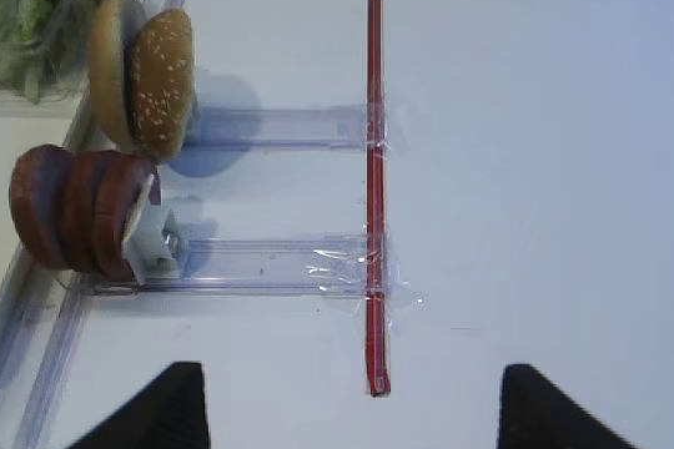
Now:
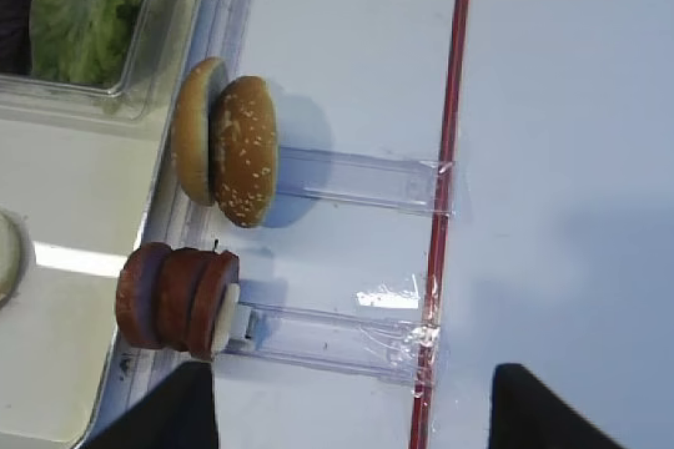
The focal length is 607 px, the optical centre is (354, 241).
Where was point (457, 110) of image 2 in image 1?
[380, 71]
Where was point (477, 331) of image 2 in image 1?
[427, 239]
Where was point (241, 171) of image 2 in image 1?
[156, 68]
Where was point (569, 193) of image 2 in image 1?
[500, 120]
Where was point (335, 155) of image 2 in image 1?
[263, 111]
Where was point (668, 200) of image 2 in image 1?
[596, 115]
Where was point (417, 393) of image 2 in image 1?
[369, 301]
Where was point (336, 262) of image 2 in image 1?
[269, 196]
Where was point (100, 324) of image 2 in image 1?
[1, 276]
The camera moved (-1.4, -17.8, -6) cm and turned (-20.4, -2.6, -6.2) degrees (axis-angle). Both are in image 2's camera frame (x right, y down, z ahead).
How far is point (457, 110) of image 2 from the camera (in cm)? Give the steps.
Match in image 1: (380, 71)
Lens distortion: small
With the camera's turn undone = (380, 71) rotated by (20.4, 2.6, 6.2) degrees = (451, -195)
Shift in y = -195 - 110 = -305 px
Pixels from centre = -195 - 241 = -436 px
Depth = (focal length * move down - pixels from centre * move ahead) / shift = (607 * (-17.8) - (-436) * (-6)) / (-305) = (-10804.6 - 2616) / (-305) = -13420.6 / (-305) = 44.0 cm
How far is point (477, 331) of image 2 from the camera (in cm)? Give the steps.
Match in image 1: (427, 239)
Lens distortion: small
With the camera's turn undone = (427, 239) rotated by (20.4, 2.6, 6.2) degrees = (473, 23)
Shift in y = 23 - 331 = -308 px
Pixels from centre = 23 - 241 = -218 px
Depth = (focal length * move down - pixels from centre * move ahead) / shift = (607 * (-17.8) - (-218) * (-6)) / (-308) = (-10804.6 - 1308) / (-308) = -12112.6 / (-308) = 39.3 cm
